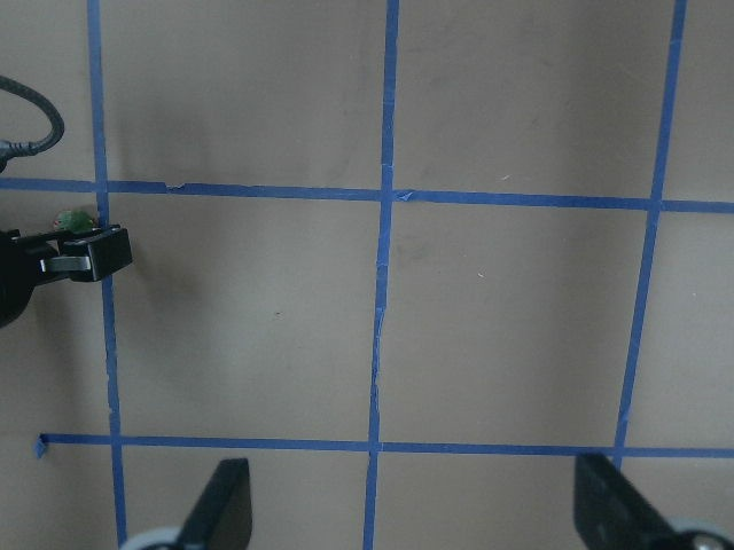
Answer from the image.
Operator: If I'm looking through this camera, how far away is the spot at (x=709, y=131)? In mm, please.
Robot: 452 millimeters
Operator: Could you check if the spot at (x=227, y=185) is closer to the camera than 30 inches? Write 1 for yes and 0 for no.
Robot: 1
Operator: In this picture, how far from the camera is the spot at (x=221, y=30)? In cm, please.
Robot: 43.0 centimeters
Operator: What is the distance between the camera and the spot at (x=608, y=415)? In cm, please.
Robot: 50.6 centimeters
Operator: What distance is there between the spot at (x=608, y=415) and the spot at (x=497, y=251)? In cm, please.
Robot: 19.5 centimeters
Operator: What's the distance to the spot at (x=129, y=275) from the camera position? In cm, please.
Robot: 46.9 centimeters
